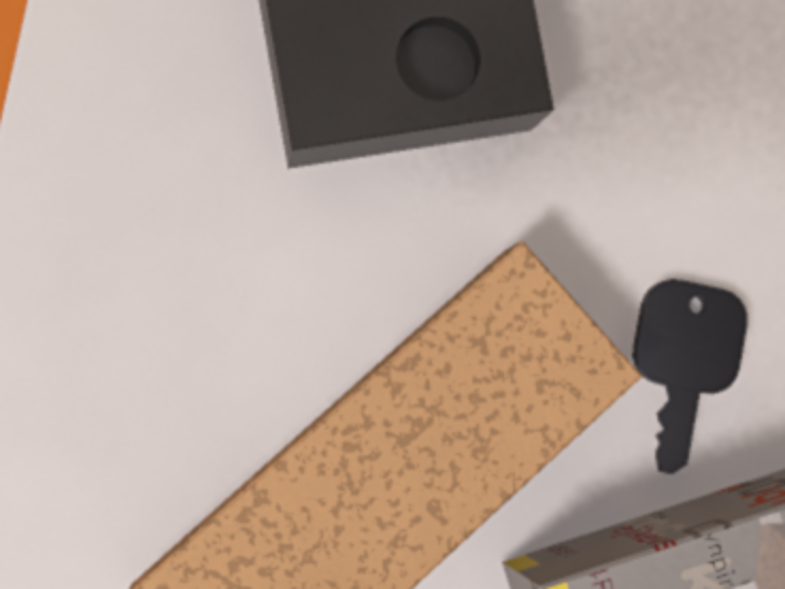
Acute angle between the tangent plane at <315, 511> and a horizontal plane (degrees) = 0 degrees
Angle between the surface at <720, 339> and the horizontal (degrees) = 0 degrees
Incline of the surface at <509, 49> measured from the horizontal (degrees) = 0 degrees
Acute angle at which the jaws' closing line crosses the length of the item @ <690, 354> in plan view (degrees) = 77 degrees
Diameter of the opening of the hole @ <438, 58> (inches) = 0.7 in
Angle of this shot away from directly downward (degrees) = 10 degrees
